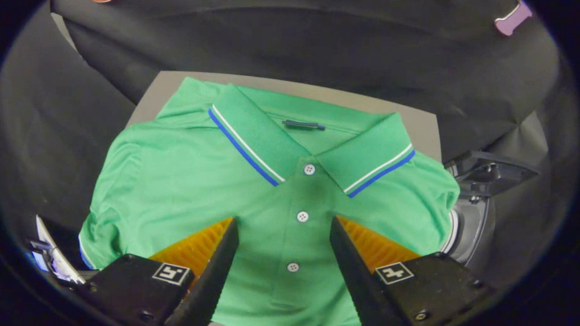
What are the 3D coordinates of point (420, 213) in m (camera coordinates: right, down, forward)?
(0.116, 0.056, 0.147)

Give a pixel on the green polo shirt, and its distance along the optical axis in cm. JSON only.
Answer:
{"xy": [281, 197], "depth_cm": 15.5}

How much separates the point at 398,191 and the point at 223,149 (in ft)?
0.52

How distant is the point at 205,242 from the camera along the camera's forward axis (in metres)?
0.11

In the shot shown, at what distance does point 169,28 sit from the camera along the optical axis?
372mm

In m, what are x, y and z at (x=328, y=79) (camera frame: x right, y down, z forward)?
(0.133, -0.321, 0.619)

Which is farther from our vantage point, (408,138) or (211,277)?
(408,138)

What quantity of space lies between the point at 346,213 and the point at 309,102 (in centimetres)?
12.0

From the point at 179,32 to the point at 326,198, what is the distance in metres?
0.64

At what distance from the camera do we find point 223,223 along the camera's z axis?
138mm

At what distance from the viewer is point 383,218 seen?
5.78 inches

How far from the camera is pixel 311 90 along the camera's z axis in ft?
0.65

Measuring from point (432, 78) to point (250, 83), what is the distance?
665 mm

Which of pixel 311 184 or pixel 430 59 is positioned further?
pixel 430 59

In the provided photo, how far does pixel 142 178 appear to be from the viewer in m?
0.16

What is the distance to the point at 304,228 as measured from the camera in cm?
14.7

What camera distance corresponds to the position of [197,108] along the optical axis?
18.2cm
